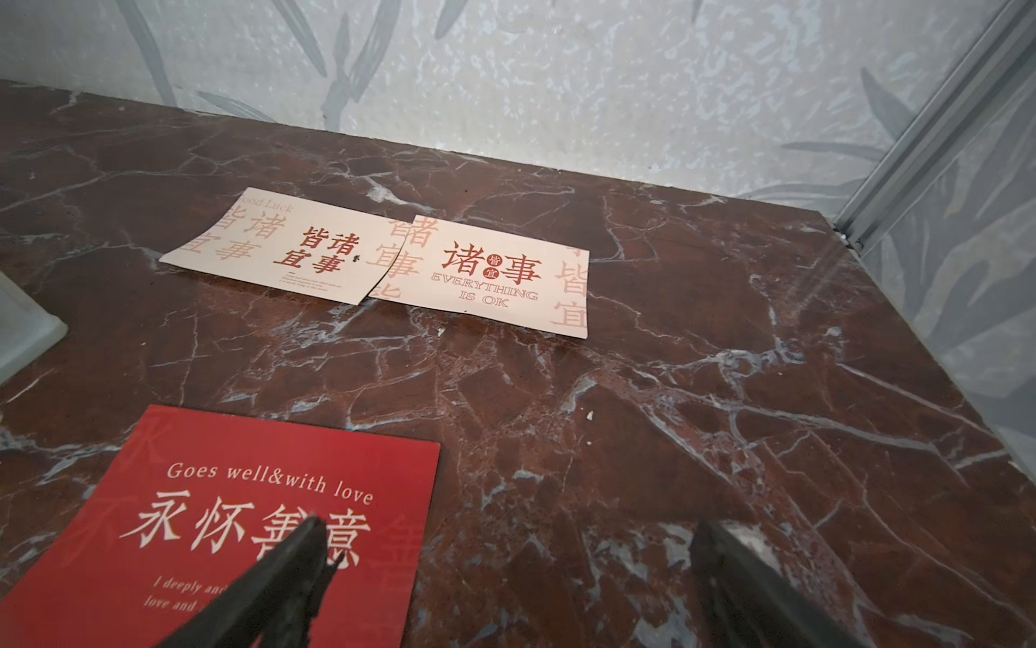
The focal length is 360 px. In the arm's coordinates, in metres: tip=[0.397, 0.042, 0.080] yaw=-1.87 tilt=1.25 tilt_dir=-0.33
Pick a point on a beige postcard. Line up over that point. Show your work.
Beige postcard: pixel (462, 268)
Where the gripper would land: (493, 597)
Error right in the picture: about -0.030 m
Error up in the picture: about 0.190 m
Picture right, in the arm's axes = (cos(yaw), sin(yaw)) = (cos(-1.87), sin(-1.87)) = (-0.295, -0.956)
Picture up, in the arm's axes = (-sin(yaw), cos(yaw)) = (0.956, -0.295)
Move = error right * picture right + error up * picture up = -0.030 * (-0.295, -0.956) + 0.190 * (0.956, -0.295) = (0.190, -0.027) m
New position = tip + move = (0.397, 0.042) + (0.190, -0.027) = (0.587, 0.015) m
Length of the move = sqrt(0.190^2 + (-0.027)^2) = 0.192 m
Lined up before moving (within 0.02 m)? 0.192 >= 0.02, so no
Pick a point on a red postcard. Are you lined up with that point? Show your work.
Red postcard: pixel (210, 484)
Where the gripper would land: (493, 597)
Error right in the picture: about -0.128 m
Error up in the picture: about 0.036 m
Picture right, in the arm's axes = (cos(yaw), sin(yaw)) = (cos(-1.87), sin(-1.87)) = (-0.295, -0.956)
Picture up, in the arm's axes = (-sin(yaw), cos(yaw)) = (0.956, -0.295)
Move = error right * picture right + error up * picture up = -0.128 * (-0.295, -0.956) + 0.036 * (0.956, -0.295) = (0.072, 0.112) m
New position = tip + move = (0.397, 0.042) + (0.072, 0.112) = (0.469, 0.154) m
Length of the move = sqrt(0.072^2 + 0.112^2) = 0.133 m
Lined up (within 0.02 m)? 0.133 >= 0.02, so no
